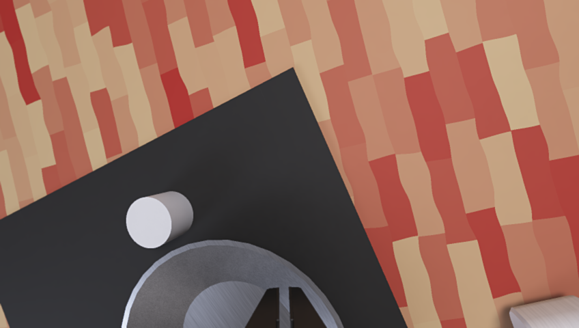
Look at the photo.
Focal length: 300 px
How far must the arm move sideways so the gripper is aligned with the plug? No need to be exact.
123 mm right.
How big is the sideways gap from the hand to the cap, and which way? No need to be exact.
70 mm left.
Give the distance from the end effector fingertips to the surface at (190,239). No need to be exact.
94 mm.
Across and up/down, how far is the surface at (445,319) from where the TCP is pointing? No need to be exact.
89 mm right, 44 mm down.
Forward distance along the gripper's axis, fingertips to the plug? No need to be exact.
7 mm.
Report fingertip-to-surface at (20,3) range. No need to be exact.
270 mm.
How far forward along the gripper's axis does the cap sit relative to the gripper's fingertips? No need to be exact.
54 mm.
